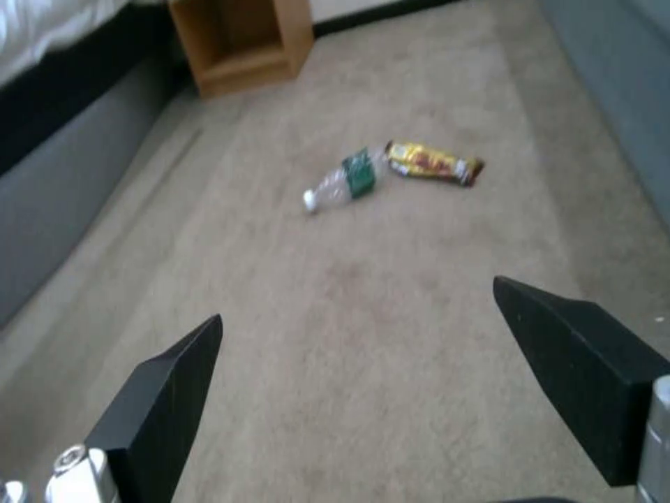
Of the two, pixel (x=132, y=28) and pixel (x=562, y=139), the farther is pixel (x=132, y=28).
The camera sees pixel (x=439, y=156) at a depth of 68.6 cm.
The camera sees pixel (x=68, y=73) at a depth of 89.6 cm.
